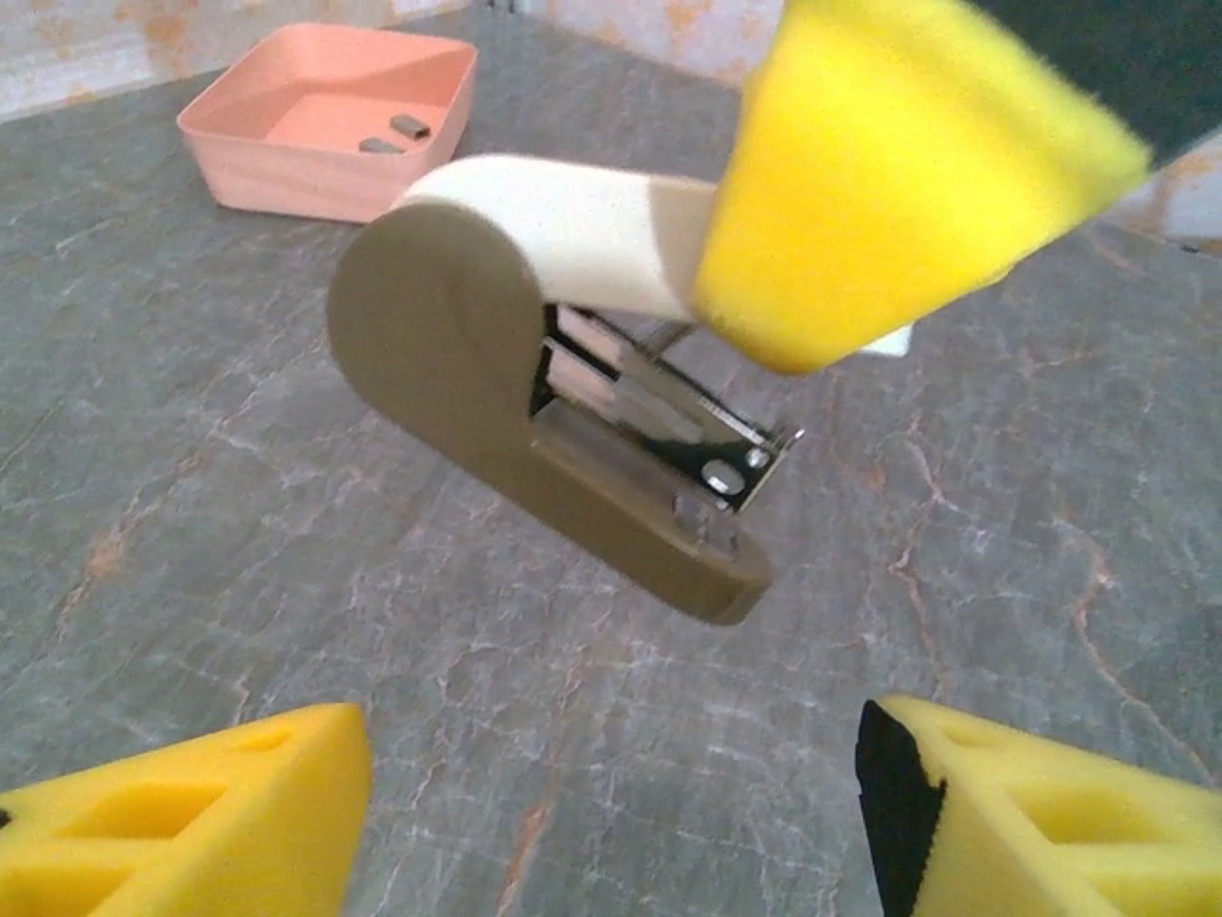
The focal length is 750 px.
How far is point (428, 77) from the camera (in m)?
0.509
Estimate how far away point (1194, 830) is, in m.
0.061
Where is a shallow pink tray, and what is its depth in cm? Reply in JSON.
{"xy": [340, 94], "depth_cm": 52.0}
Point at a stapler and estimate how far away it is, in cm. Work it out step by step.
Pixel: (472, 297)
Edges: (400, 201), (783, 456)
Apparent span = sqrt((783 - 400)^2 + (456 - 201)^2) = 460 px
Real span ≈ 5.4 cm
Distance from the camera = focal length * real span / apparent span = 750 * 5.4 / 460 = 8.8 cm
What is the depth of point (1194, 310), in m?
0.433
